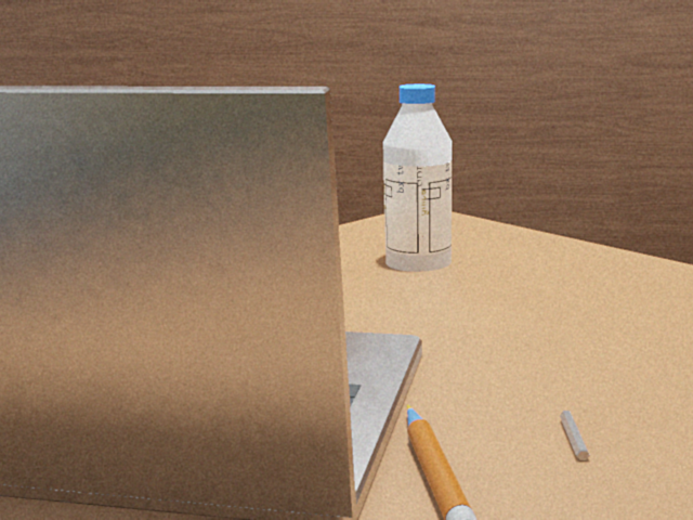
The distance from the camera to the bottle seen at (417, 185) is 741 mm.
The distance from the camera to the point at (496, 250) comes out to 816 mm.
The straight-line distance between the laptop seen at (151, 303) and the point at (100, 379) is 49 mm.
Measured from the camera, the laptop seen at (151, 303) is 376 mm away.
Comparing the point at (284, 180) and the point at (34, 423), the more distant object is the point at (34, 423).
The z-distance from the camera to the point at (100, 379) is 398 mm.
